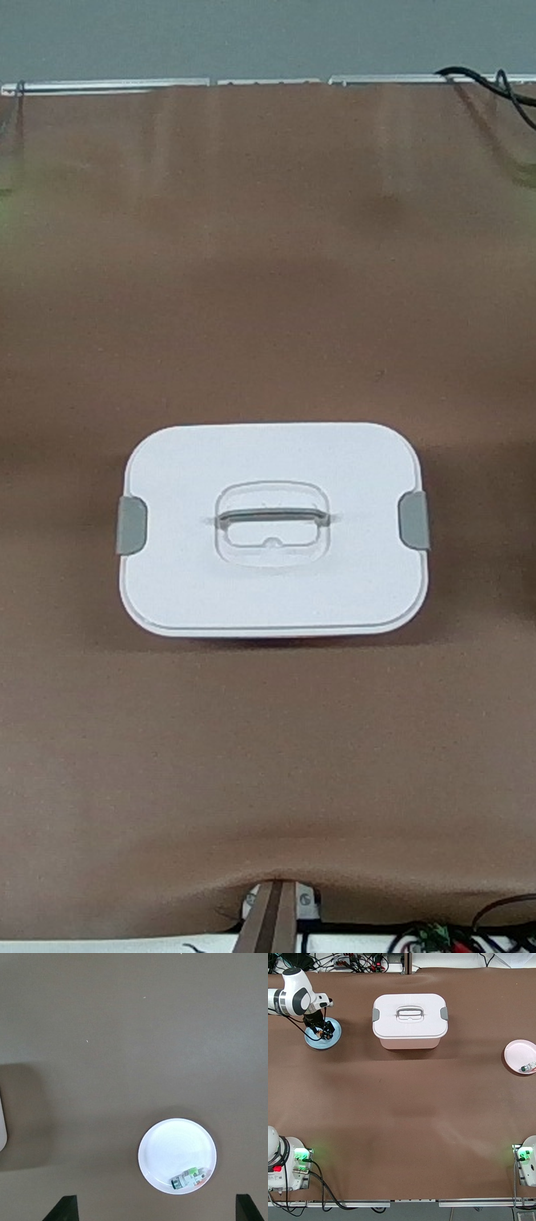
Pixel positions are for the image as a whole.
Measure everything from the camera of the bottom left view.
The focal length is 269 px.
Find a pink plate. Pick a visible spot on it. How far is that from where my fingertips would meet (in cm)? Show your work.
Where the fingertips would meet: pixel (156, 1200), depth: about 16.4 cm
Pink plate: pixel (158, 1142), depth: about 64.1 cm
Forward = object depth - fingertip depth = 64.1 - 16.4 = 47.7 cm
Right of the fingertips: about -2.7 cm
Down from the fingertips: about 3.6 cm
Distance = sqrt(forward^2 + right^2 + down^2) = sqrt(47.7^2 + (-2.7)^2 + 3.6^2) = 47.9 cm
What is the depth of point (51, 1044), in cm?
62.7
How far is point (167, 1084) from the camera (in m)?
0.631
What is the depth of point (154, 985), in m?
0.608
